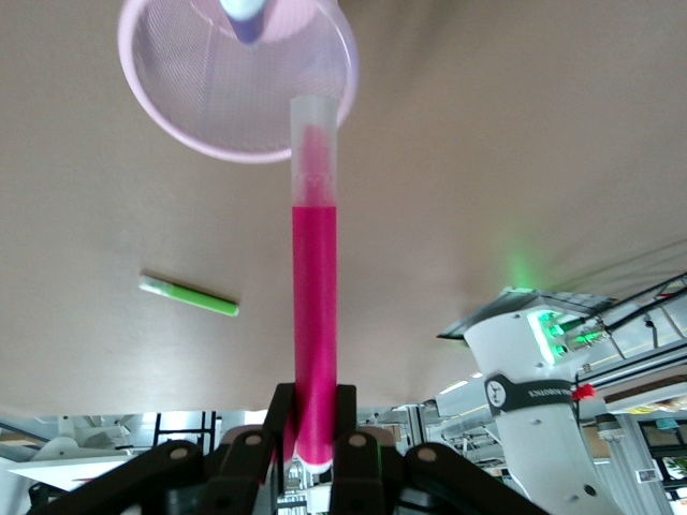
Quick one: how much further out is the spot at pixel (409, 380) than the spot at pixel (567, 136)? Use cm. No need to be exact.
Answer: Approx. 65 centimeters
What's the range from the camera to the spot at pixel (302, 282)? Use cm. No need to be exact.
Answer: Approx. 14 centimeters
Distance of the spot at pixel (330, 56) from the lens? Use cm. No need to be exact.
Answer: Approx. 20 centimeters
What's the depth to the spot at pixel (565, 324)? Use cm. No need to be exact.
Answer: Approx. 62 centimeters
